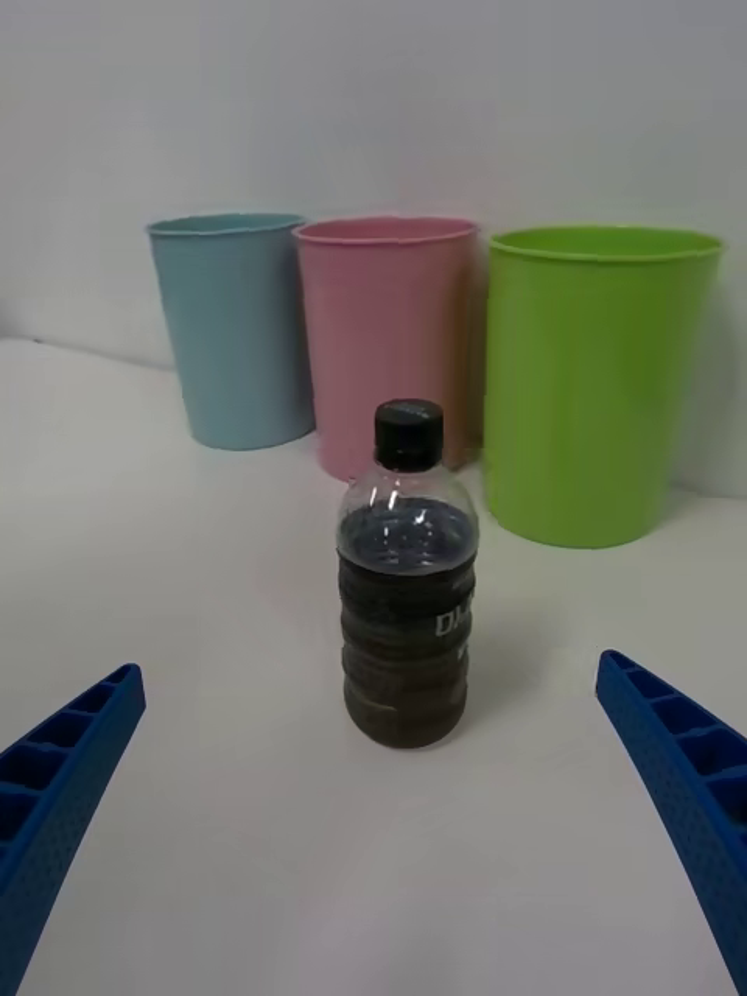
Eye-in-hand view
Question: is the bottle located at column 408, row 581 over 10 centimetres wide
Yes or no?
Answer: no

